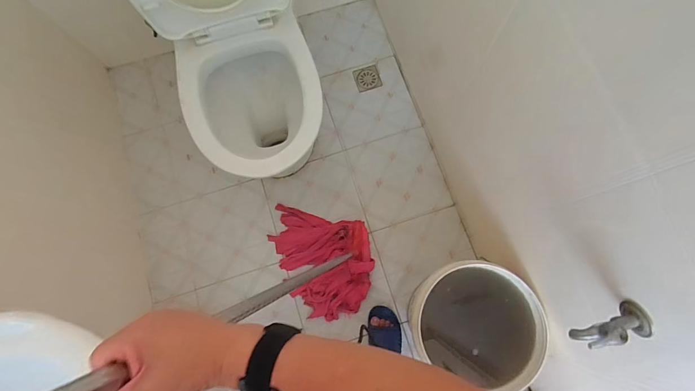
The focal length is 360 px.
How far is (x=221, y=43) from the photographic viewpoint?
3.031 feet

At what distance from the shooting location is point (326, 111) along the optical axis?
1.30 metres

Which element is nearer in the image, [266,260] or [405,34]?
[266,260]

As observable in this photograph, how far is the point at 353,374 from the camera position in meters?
0.26

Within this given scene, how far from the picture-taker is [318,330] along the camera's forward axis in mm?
1108

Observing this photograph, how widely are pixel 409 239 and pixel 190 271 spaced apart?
73.5 cm

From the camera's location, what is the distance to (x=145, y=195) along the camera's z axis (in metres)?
1.23

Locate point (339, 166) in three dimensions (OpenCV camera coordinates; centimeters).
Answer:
(-2.7, -10.1, 125.5)

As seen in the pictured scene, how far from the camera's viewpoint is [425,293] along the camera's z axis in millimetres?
839

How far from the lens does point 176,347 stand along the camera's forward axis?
28.3cm

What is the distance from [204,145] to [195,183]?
439 millimetres

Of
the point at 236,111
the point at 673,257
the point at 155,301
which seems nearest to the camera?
the point at 673,257

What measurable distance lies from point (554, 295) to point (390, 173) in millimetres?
627

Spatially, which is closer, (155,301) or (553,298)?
(553,298)

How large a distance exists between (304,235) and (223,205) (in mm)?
309

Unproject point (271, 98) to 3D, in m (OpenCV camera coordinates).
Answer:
(-0.222, -0.282, 1.050)

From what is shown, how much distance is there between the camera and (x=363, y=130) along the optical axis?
1.29m

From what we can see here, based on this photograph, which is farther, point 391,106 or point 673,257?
point 391,106

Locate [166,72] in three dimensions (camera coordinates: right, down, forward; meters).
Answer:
(-0.639, -0.434, 1.272)

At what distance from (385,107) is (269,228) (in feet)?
1.94

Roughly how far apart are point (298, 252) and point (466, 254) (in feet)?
1.79

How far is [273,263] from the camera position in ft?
3.88

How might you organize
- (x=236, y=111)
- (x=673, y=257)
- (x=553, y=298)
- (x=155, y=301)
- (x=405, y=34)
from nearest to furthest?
(x=673, y=257)
(x=553, y=298)
(x=236, y=111)
(x=155, y=301)
(x=405, y=34)
